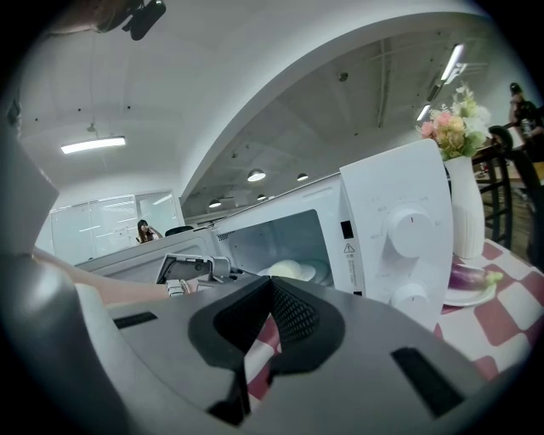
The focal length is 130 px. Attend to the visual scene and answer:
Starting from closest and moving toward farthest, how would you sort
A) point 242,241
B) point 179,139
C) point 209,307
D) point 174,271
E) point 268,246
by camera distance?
point 209,307, point 174,271, point 242,241, point 268,246, point 179,139

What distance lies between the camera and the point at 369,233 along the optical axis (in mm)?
104

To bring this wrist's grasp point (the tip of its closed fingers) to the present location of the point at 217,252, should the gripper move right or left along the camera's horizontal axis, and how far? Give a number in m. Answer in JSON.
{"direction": "left", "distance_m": 0.147}

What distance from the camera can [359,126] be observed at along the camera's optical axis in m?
3.156

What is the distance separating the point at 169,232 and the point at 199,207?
4.203 m

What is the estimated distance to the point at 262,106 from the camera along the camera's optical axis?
113.9 centimetres

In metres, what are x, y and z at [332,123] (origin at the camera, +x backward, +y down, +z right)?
(-3.043, -2.674, 1.711)

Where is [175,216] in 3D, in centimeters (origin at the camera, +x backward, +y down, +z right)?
(-269.5, 1.1, -240.7)

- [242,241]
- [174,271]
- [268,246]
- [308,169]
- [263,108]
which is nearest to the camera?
[174,271]

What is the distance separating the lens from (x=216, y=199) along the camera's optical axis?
5.071 meters

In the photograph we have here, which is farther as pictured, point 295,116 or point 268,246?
point 295,116

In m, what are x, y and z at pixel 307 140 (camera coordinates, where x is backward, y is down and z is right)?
(-3.753, -2.454, 1.096)

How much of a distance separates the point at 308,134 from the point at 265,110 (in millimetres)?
1688

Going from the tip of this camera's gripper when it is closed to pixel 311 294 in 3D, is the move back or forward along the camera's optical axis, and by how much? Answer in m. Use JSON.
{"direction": "back", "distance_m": 0.034}

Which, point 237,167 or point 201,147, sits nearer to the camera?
point 201,147

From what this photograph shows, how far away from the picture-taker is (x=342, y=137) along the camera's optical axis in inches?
150.27

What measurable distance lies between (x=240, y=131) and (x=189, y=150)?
1.413 metres

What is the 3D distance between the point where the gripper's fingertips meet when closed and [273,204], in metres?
0.120

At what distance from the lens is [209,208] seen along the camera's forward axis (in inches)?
194.97

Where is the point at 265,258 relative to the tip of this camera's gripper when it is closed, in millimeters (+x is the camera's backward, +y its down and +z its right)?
(-369, 112, -24)

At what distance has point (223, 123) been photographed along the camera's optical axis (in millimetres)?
1326

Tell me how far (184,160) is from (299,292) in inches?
125.15

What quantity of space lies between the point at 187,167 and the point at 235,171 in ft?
7.170

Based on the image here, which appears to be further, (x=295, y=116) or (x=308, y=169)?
(x=308, y=169)

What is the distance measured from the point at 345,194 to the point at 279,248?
42.9 cm

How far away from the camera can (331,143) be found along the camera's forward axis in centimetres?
421.6

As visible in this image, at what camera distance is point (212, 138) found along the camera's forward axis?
1.522 meters
